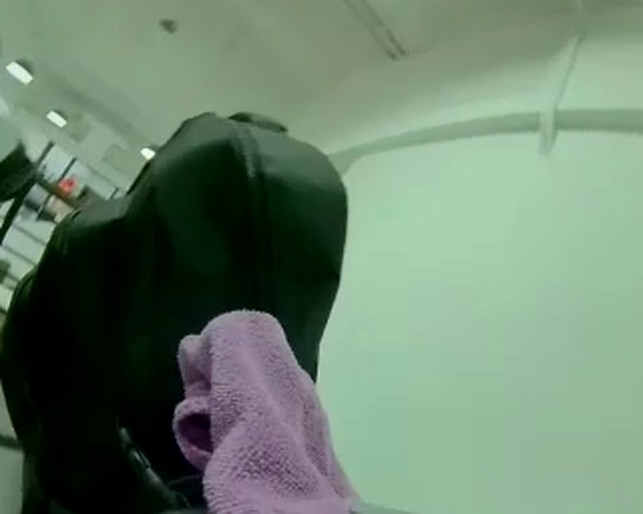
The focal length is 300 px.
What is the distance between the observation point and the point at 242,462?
0.06 m

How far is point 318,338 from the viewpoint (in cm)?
19.9

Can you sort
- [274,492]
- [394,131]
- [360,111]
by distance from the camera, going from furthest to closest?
[360,111] → [394,131] → [274,492]

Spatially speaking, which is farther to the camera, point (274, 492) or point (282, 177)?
point (282, 177)

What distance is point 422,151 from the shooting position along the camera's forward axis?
1353 millimetres

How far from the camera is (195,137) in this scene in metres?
0.17

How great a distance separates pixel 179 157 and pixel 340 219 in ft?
0.34

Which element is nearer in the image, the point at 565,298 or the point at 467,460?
the point at 467,460

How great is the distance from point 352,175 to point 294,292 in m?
1.58

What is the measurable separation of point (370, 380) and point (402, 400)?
0.12m

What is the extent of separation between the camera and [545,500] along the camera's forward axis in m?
0.33

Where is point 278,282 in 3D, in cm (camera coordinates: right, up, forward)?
(-2.6, -1.5, 18.4)

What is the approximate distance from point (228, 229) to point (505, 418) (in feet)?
1.94

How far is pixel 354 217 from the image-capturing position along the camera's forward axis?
1355mm

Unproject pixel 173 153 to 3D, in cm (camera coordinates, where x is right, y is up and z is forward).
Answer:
(-7.9, 6.1, 16.2)

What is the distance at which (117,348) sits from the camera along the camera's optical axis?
14.9cm

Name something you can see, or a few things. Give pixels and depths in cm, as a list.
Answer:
- backpack [167, 316]: 16.0 cm
- cloth [268, 474]: 6.2 cm

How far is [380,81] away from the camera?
2348 millimetres
